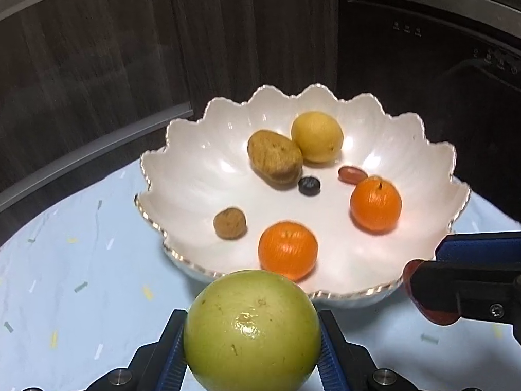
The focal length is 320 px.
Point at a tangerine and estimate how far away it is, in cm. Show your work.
Pixel: (287, 246)
Edges: (260, 237), (316, 260)
Apparent size = √((316 − 260)² + (260 − 237)²) = 61 px
Actual size ≈ 4.4 cm
Depth = focal length × actual size ÷ apparent size = 320 × 4.4 ÷ 61 = 23.1 cm
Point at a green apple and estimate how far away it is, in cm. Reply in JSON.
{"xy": [250, 329], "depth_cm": 8.5}
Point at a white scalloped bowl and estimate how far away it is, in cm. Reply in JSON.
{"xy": [202, 174], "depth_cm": 31.6}
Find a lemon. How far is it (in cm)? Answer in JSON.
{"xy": [316, 132], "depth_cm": 30.3}
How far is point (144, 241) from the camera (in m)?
0.290
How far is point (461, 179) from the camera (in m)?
0.585
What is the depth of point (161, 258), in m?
0.275
